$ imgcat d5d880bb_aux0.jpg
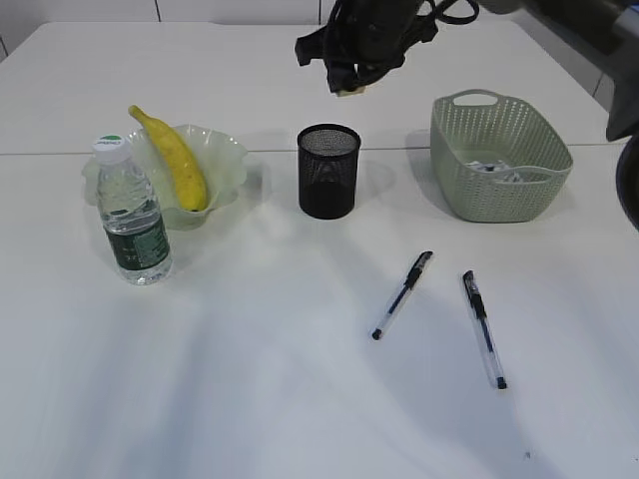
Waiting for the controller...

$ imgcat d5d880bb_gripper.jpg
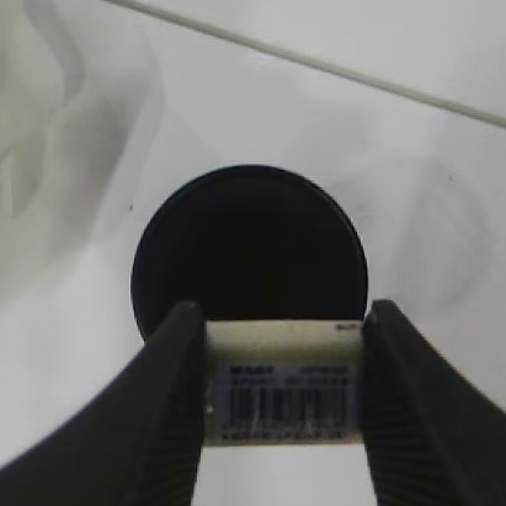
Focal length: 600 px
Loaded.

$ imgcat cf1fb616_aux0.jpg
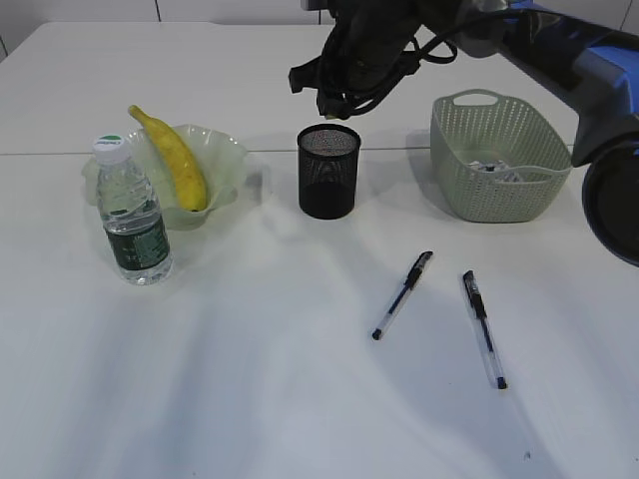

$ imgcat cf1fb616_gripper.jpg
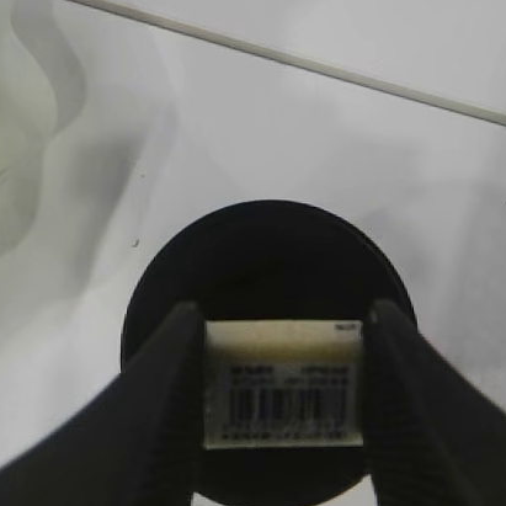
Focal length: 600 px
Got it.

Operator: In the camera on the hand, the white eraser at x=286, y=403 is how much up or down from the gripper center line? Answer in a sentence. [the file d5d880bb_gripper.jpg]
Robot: In the eye-in-hand camera, the up/down gap between the gripper's aim and the white eraser at x=286, y=403 is 0.3 inches down.
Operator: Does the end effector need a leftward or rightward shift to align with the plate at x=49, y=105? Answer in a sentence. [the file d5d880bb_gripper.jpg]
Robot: The lateral correction needed for the plate at x=49, y=105 is to the left.
